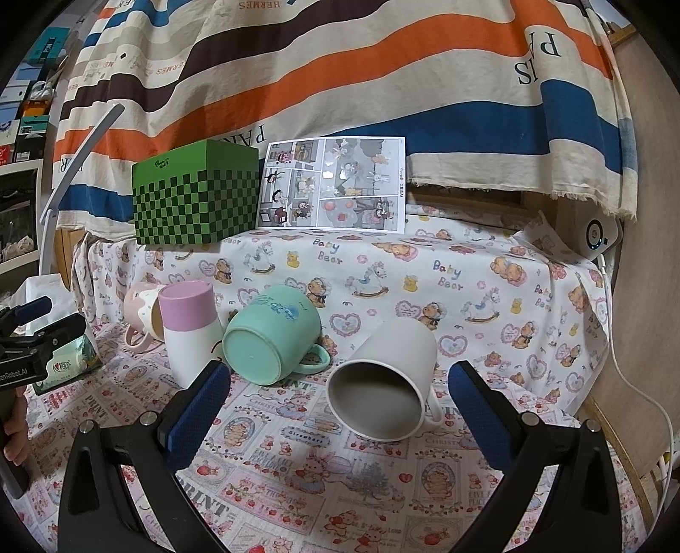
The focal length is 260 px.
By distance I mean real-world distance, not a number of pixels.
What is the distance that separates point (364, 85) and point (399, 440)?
47.4 centimetres

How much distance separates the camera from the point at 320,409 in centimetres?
24.1

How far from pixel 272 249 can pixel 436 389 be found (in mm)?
250

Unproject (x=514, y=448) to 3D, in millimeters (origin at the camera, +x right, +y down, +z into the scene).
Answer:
(51, 47, 53)

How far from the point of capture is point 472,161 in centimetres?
26.4

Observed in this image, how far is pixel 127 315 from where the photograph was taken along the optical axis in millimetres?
304

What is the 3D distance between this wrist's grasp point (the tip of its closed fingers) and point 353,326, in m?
0.18

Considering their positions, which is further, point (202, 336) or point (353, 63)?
point (353, 63)

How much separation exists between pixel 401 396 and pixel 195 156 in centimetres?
36.5

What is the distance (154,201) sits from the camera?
0.29 meters

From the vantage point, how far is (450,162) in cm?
29.1

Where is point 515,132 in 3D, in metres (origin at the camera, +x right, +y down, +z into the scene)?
(0.208, -0.183, 0.218)

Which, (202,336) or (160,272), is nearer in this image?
(202,336)

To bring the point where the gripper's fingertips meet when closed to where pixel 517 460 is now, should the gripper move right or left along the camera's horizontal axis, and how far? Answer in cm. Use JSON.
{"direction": "right", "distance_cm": 4.6}

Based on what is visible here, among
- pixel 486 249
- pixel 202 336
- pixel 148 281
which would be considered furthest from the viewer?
pixel 148 281

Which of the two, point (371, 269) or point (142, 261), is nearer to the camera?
point (371, 269)

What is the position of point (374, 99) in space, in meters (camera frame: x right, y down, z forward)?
(0.054, -0.298, 0.336)

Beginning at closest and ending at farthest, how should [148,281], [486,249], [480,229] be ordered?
[486,249] → [480,229] → [148,281]

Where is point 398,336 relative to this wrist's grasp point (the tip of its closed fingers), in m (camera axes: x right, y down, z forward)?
(0.052, 0.009, 0.103)

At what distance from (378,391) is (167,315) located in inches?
9.22

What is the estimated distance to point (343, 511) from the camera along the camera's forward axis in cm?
13.3

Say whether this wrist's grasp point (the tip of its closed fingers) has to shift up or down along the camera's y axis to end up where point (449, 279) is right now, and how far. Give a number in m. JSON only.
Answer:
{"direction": "up", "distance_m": 0.045}

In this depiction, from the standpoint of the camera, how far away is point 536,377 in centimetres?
24.9

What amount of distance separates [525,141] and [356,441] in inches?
14.62

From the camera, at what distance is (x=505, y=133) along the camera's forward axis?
225 millimetres

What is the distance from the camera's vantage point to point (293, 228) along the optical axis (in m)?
0.38

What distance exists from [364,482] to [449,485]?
68 millimetres
